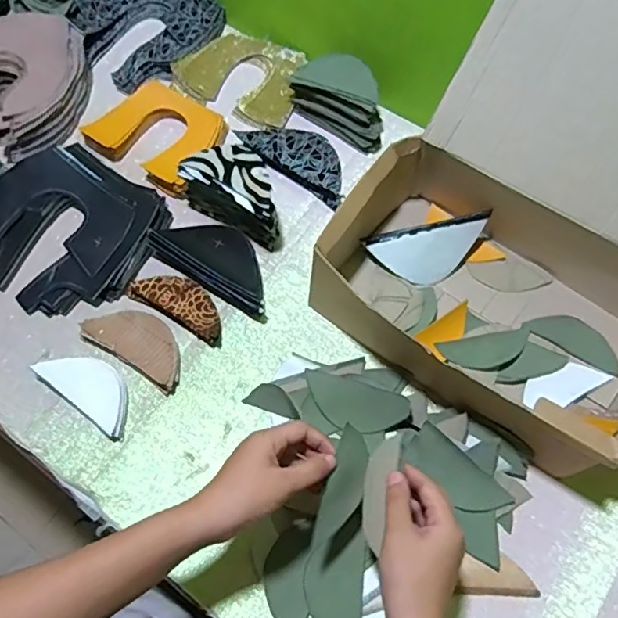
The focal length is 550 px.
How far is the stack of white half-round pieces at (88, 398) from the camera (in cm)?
56.9
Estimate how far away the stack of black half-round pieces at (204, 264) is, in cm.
62.2
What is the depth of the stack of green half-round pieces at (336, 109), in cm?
69.8
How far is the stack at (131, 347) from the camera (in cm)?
59.1
